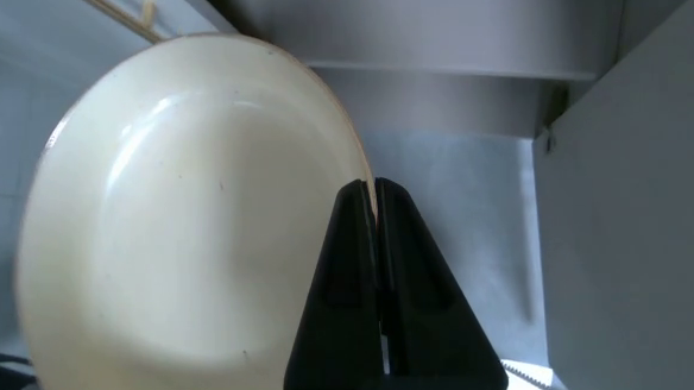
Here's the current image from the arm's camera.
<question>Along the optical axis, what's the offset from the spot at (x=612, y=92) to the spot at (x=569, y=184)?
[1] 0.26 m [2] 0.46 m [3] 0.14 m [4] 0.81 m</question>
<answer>3</answer>
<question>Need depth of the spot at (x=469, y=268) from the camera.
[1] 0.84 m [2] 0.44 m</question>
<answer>1</answer>
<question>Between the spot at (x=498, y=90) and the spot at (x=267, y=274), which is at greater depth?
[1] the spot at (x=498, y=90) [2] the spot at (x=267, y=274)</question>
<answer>1</answer>
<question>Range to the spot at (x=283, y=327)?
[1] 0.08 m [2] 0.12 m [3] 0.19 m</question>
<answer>3</answer>
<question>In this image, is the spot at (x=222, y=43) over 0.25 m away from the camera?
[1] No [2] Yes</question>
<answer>1</answer>
